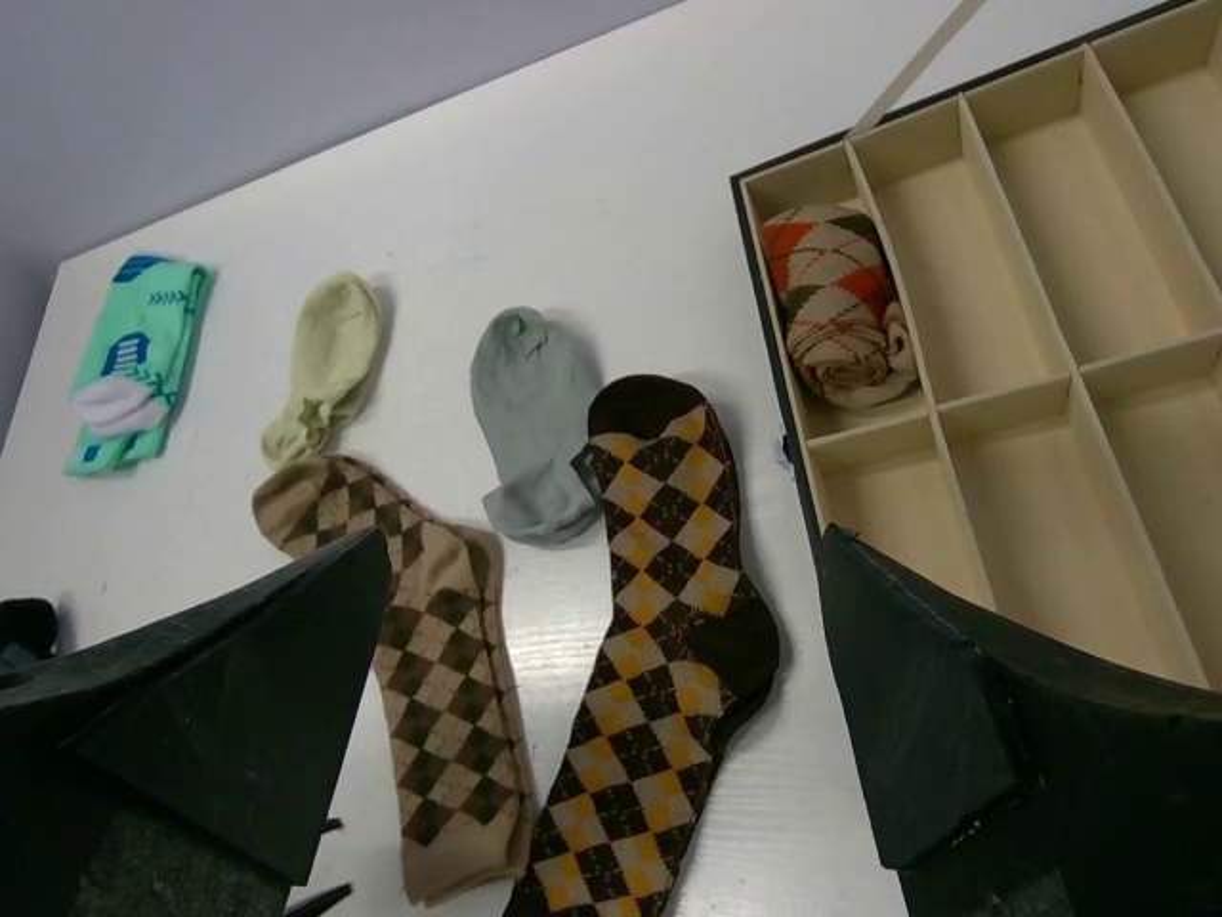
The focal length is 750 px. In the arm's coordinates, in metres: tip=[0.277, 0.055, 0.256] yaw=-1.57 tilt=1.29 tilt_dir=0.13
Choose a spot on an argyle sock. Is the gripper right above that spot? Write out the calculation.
Argyle sock: at (440, 660)
Where the gripper would land: (845, 671)
Gap right in the image ~ -0.231 m
Gap up in the image ~ 0.016 m
Image right, in the arm's axes = (cos(yaw), sin(yaw)) = (cos(-1.57), sin(-1.57)) = (0.001, -1.000)
Image up, in the arm's axes = (-sin(yaw), cos(yaw)) = (1.000, 0.001)
Move = gap right * image right + gap up * image up = -0.231 * (0.001, -1.000) + 0.016 * (1.000, 0.001) = (0.016, 0.231) m
Goal = tip + move = (0.277, 0.055) + (0.016, 0.231) = (0.293, 0.286) m
Length of the move = sqrt(0.016**2 + 0.231**2) = 0.232 m
Lined up (within 0.02 m)? 0.232 >= 0.02, so no
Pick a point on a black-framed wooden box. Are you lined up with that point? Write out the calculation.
Black-framed wooden box: at (1041, 199)
Where the gripper would land: (845, 671)
Gap right in the image ~ 0.127 m
Gap up in the image ~ 0.233 m
Image right, in the arm's axes = (cos(yaw), sin(yaw)) = (cos(-1.57), sin(-1.57)) = (0.001, -1.000)
Image up, in the arm's axes = (-sin(yaw), cos(yaw)) = (1.000, 0.001)
Move = gap right * image right + gap up * image up = 0.127 * (0.001, -1.000) + 0.233 * (1.000, 0.001) = (0.233, -0.127) m
Goal = tip + move = (0.277, 0.055) + (0.233, -0.127) = (0.510, -0.072) m
Length of the move = sqrt(0.233**2 + (-0.127)**2) = 0.265 m
Lined up (within 0.02 m)? 0.265 >= 0.02, so no
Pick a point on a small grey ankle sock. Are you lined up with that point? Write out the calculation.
Small grey ankle sock: at (531, 377)
Where the gripper would land: (845, 671)
Gap right in the image ~ -0.175 m
Gap up in the image ~ 0.189 m
Image right, in the arm's axes = (cos(yaw), sin(yaw)) = (cos(-1.57), sin(-1.57)) = (0.001, -1.000)
Image up, in the arm's axes = (-sin(yaw), cos(yaw)) = (1.000, 0.001)
Move = gap right * image right + gap up * image up = -0.175 * (0.001, -1.000) + 0.189 * (1.000, 0.001) = (0.189, 0.175) m
Goal = tip + move = (0.277, 0.055) + (0.189, 0.175) = (0.466, 0.230) m
Length of the move = sqrt(0.189**2 + 0.175**2) = 0.258 m
Lined up (within 0.02 m)? 0.258 >= 0.02, so no
